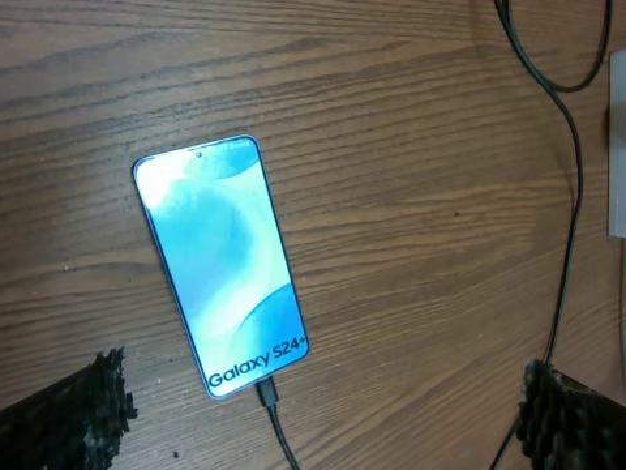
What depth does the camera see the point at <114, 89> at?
23.5 cm
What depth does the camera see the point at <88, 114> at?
23.1 cm
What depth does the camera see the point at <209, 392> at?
27.4 cm
